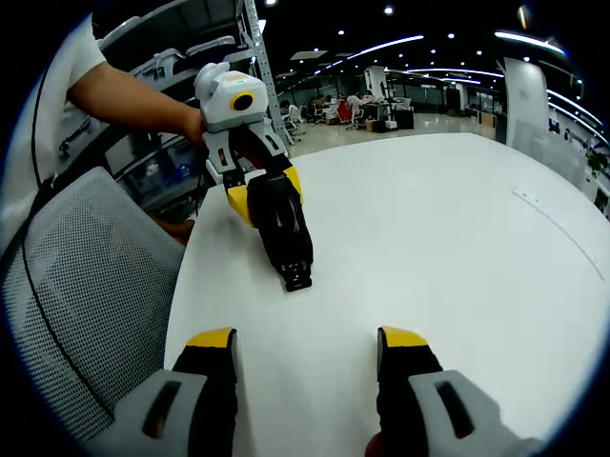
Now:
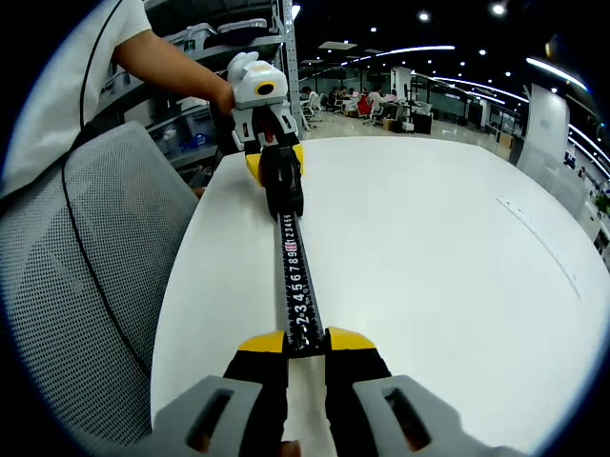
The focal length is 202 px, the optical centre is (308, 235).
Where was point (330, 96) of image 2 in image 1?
[309, 107]
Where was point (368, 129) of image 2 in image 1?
[352, 134]
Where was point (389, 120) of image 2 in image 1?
[371, 121]
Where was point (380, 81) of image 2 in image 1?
[356, 83]
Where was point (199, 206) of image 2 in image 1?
[185, 256]
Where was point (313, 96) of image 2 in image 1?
[292, 109]
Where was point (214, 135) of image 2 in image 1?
[197, 165]
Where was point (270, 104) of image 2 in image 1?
[248, 123]
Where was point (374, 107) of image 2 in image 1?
[354, 110]
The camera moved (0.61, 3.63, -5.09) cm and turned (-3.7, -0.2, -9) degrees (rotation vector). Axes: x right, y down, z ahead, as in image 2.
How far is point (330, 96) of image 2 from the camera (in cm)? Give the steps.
In image 1: (309, 107)
Lens distortion: too large to triangulate
Depth ≈ 478.7 cm
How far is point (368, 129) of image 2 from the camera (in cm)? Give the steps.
In image 1: (352, 134)
Lens distortion: too large to triangulate
Depth ≈ 351.9 cm
